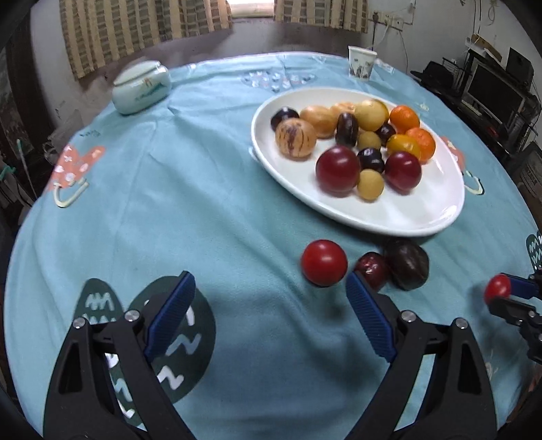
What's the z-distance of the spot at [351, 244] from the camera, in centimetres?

16.1

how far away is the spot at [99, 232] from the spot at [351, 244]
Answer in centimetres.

24.6

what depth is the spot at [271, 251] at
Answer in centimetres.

15.9

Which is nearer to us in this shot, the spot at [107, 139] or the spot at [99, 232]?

spot at [99, 232]

